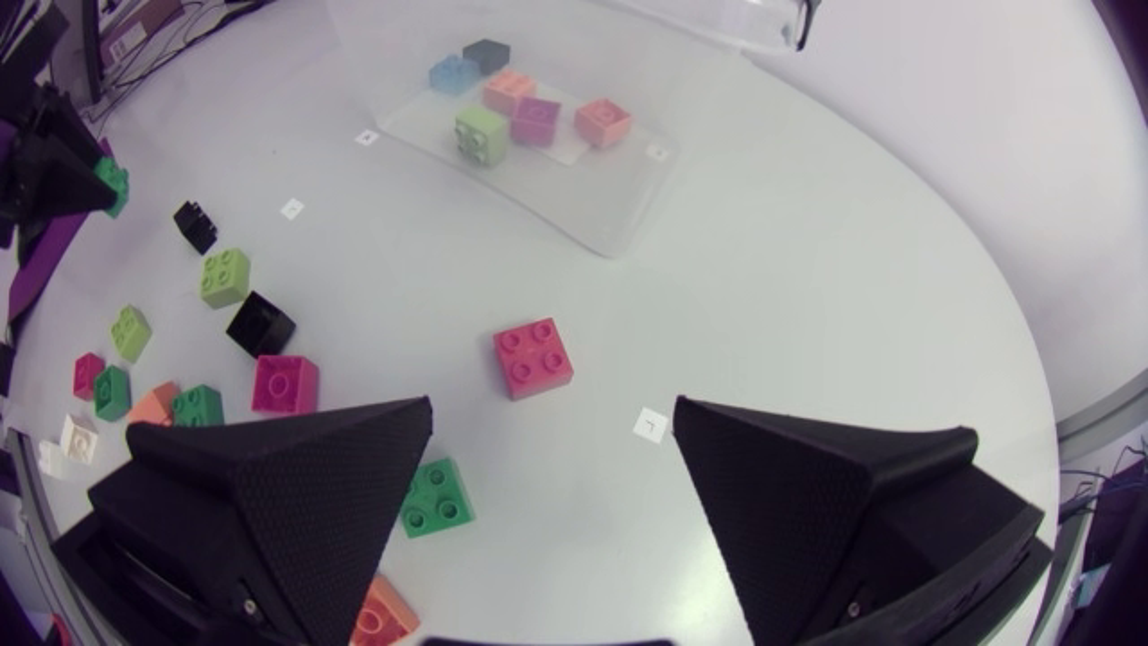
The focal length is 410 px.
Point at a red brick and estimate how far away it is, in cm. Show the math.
Pixel: (535, 356)
Endpoints: (521, 326), (543, 392)
Span in the image = √((543 - 521)² + (392 - 326)²) = 70 px
Physical span ≈ 3.4 cm
Distance = focal length × physical span / span in the image = 410 × 3.4 / 70 = 19.9 cm
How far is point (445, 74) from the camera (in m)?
0.188
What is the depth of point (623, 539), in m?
0.176
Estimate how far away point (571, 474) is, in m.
0.190
